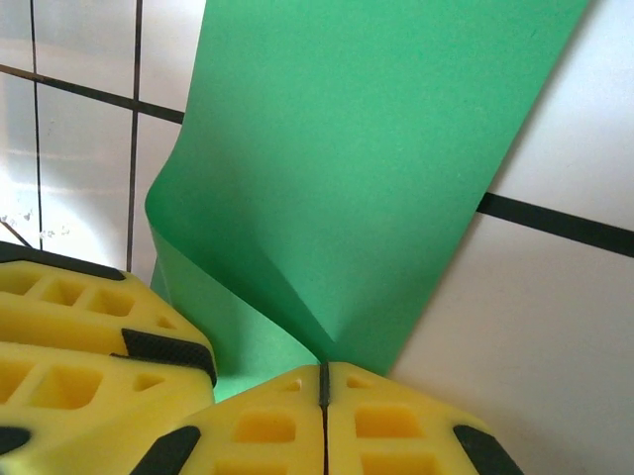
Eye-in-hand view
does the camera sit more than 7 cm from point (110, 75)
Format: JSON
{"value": true}
